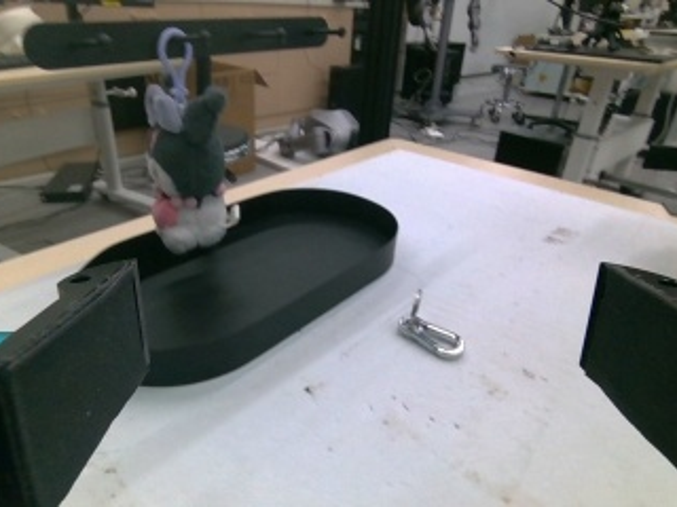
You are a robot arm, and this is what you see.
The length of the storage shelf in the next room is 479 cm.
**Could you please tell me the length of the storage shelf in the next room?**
The storage shelf in the next room is 479 cm long.

**Checking: how far is the small metal carabiner near (x=430, y=336) from the dark grey plush keychain near (x=185, y=161) (mm)?**
approx. 212 mm

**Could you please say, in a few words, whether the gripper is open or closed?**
The gripper is open.

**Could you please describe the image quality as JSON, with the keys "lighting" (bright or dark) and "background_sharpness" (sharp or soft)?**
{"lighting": "bright", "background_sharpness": "soft"}

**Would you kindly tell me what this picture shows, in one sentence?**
A robot gripper's view of a white-topped table in a cluttered workspace, with an oval black tray, a small plush keychain hanging from a rack, and a metal carabiner on the table.

